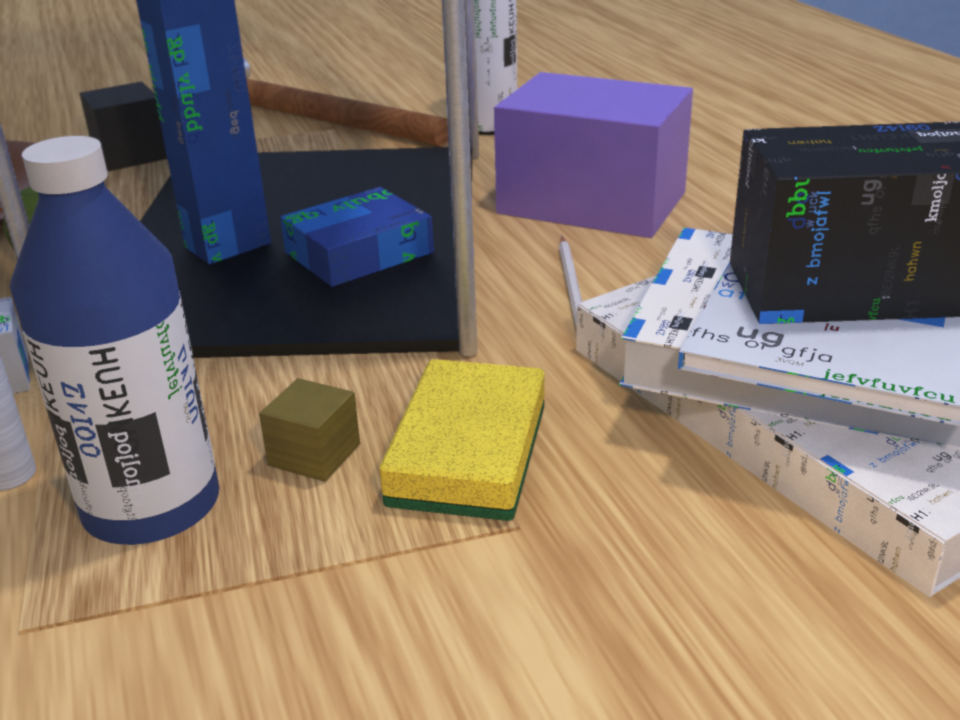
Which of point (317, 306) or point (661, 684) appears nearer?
point (661, 684)

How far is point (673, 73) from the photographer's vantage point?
1080 mm

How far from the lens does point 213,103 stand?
2.196 ft

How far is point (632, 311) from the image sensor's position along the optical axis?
0.599 m

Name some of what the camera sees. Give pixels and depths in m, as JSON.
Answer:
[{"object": "block", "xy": [310, 429], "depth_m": 0.506}, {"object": "sponge", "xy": [465, 440], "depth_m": 0.507}]

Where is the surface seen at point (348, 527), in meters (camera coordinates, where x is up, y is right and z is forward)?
(-0.079, -0.062, 0.493)

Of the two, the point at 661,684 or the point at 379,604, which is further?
the point at 379,604

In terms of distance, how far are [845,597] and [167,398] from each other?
12.02 inches

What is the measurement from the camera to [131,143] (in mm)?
888

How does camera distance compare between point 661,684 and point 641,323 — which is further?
point 641,323

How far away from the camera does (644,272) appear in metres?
0.708

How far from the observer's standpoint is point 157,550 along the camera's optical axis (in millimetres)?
484

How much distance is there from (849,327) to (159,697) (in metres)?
0.348

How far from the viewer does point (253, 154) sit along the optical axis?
702mm

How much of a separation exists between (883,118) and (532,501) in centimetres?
62.4

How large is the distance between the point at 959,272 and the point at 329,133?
0.608 meters

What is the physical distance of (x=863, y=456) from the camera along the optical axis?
1.572 ft

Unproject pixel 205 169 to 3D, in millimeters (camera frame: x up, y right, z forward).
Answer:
(124, -179, 684)
